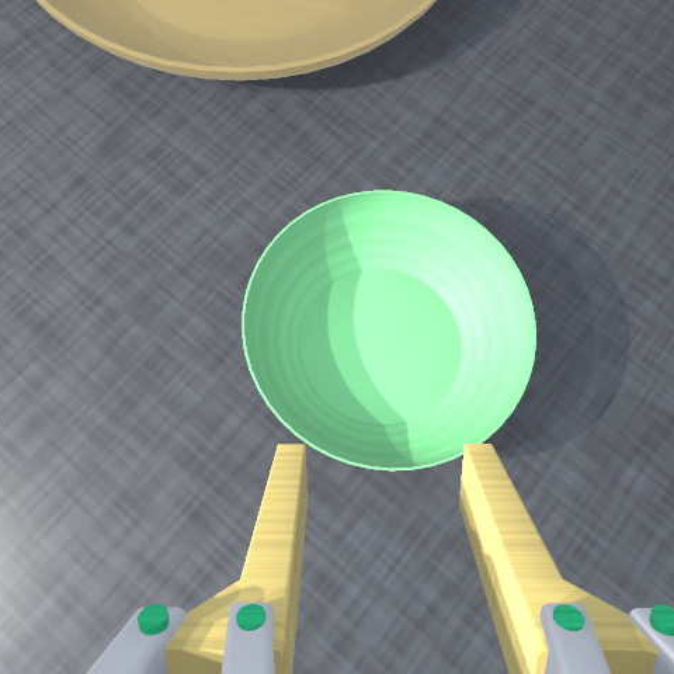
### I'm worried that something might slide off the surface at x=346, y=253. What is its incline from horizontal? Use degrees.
45

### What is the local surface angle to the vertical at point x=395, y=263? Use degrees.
51

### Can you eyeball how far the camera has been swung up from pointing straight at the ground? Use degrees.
17

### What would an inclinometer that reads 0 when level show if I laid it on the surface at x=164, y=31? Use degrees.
19

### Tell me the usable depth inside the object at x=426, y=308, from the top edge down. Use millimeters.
35

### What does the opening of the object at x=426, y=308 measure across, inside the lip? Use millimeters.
124

